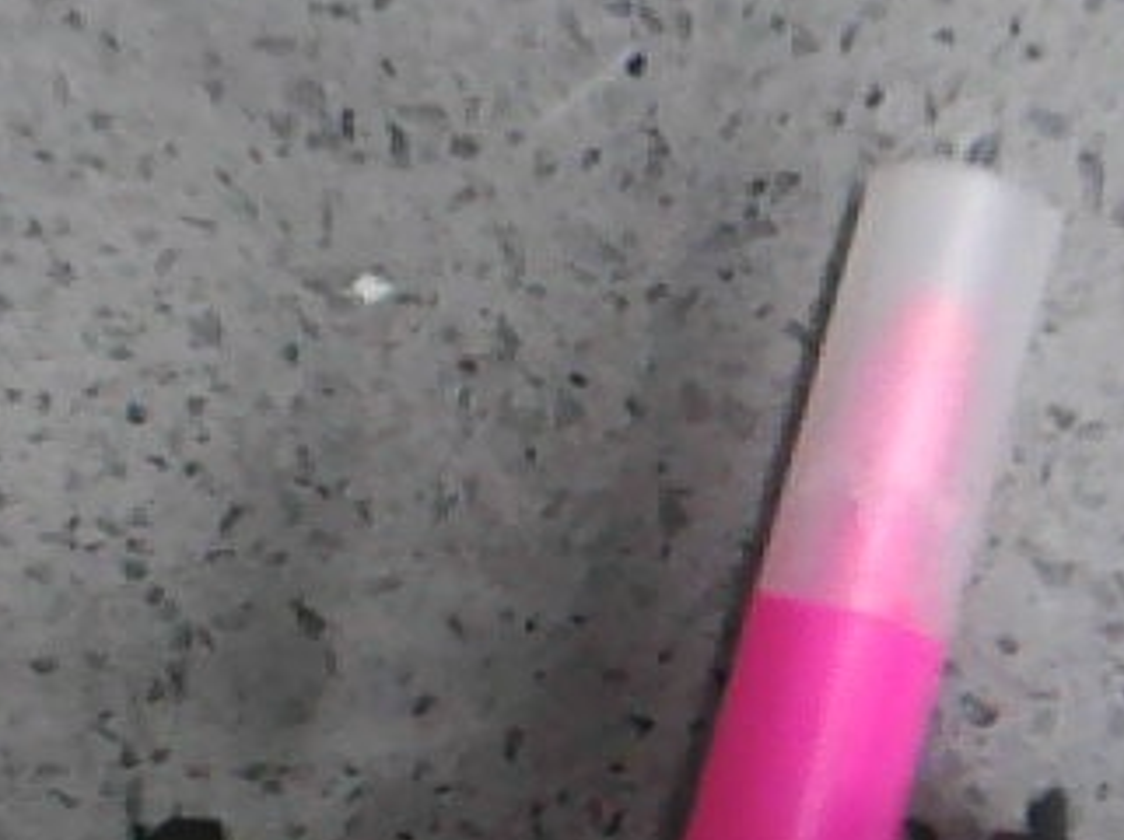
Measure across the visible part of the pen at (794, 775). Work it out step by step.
Real size ≈ 1.5 cm
Edges: (708, 753), (904, 805)
Apparent size = √((904 - 708)² + (805 - 753)²) = 203 px
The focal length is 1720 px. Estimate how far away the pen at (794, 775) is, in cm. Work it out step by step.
Distance = focal length × real size / apparent size = 1720 × 1.5 / 203 = 12.7 cm
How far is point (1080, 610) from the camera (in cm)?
13.9
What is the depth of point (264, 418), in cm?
15.3
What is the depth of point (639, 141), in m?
0.15
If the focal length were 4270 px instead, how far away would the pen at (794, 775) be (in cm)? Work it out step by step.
Distance = focal length × real size / apparent size = 4270 × 1.5 / 203 = 31.6 cm
